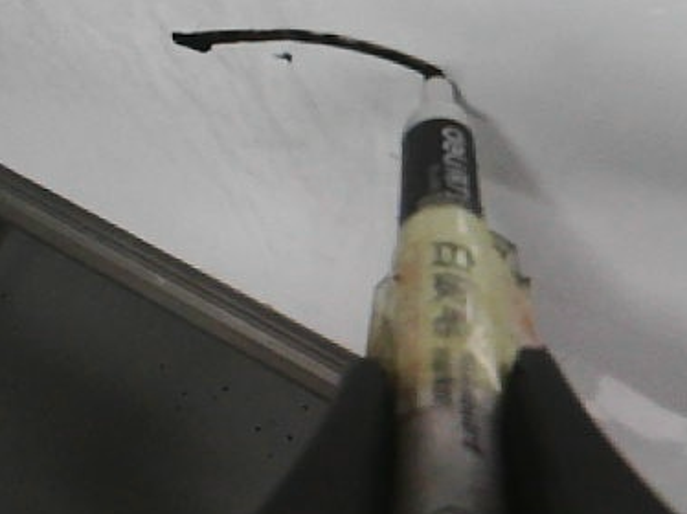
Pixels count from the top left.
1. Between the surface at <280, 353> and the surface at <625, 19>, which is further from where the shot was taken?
the surface at <280, 353>
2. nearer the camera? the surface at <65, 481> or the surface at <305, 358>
the surface at <305, 358>
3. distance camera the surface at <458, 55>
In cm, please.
approx. 18 cm
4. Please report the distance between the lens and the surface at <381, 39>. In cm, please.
approx. 19 cm
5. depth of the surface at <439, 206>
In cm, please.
approx. 14 cm
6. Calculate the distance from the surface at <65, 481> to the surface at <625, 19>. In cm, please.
approx. 118 cm
